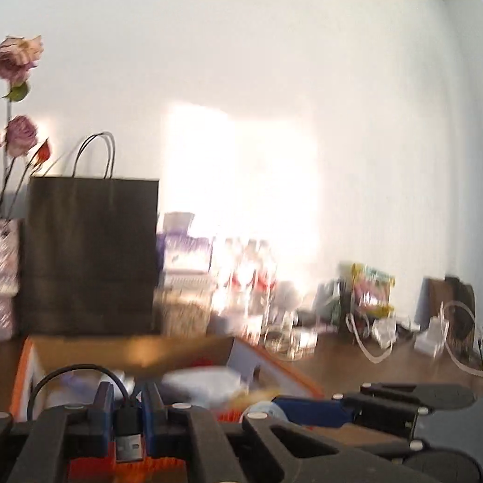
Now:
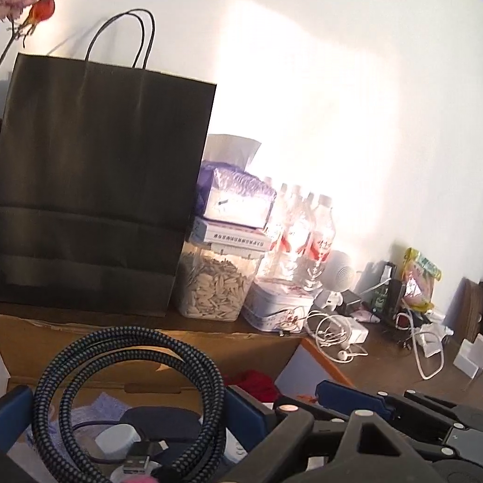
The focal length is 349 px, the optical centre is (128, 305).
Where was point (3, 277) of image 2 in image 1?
[34, 327]
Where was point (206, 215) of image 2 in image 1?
[165, 268]
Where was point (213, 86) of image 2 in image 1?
[157, 181]
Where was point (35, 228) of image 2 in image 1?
[54, 291]
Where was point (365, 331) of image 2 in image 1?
[314, 337]
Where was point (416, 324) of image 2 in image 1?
[371, 324]
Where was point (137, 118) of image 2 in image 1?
[111, 211]
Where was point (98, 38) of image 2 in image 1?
[79, 158]
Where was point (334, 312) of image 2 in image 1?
[291, 328]
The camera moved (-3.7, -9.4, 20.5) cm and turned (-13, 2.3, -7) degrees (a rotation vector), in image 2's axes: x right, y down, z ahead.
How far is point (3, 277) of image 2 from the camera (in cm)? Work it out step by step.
In image 1: (34, 327)
Lens distortion: too large to triangulate
Depth by eye ≈ 44.1 cm
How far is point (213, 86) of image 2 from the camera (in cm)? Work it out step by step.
In image 1: (157, 181)
Lens distortion: too large to triangulate
Depth by eye ≈ 35.5 cm
